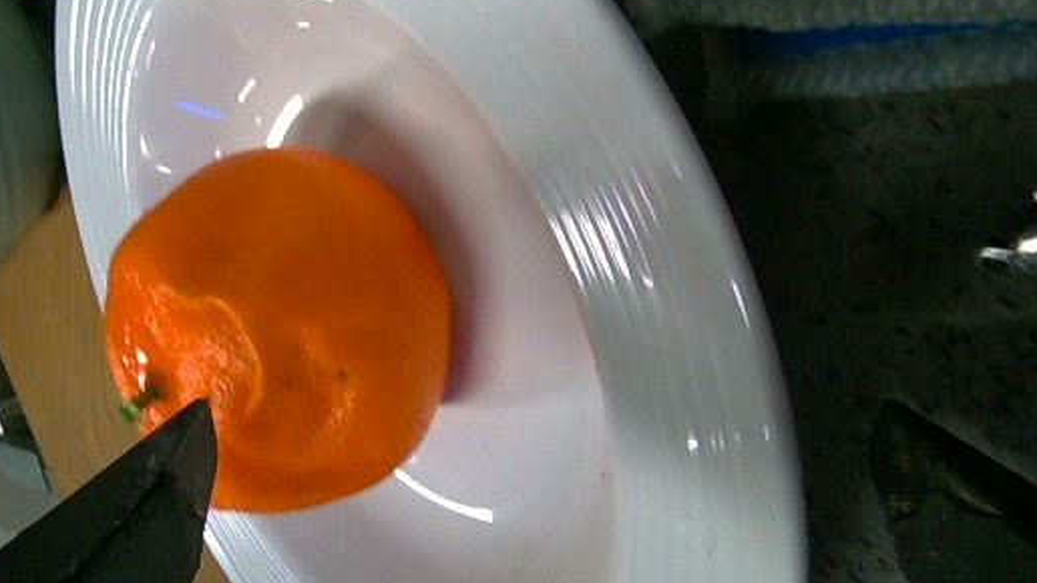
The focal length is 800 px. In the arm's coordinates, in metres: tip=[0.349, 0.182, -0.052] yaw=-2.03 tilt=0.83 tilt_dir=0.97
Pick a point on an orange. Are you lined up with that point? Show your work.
Orange: pixel (280, 290)
Where the gripper would land if lowered vertically: (606, 372)
Offset right in the picture: about -0.055 m
Offset up in the picture: about -0.002 m
Picture right, in the arm's axes = (cos(yaw), sin(yaw)) = (cos(-2.03), sin(-2.03)) = (-0.443, -0.896)
Picture up, in the arm's axes = (-sin(yaw), cos(yaw)) = (0.896, -0.443)
Move = offset right * picture right + offset up * picture up = -0.055 * (-0.443, -0.896) + (-0.002) * (0.896, -0.443) = (0.023, 0.050) m
New position = tip + move = (0.349, 0.182) + (0.023, 0.050) = (0.372, 0.232) m
Length of the move = sqrt(0.023^2 + 0.050^2) = 0.055 m
Lined up (within 0.02 m)? 0.055 >= 0.02, so no
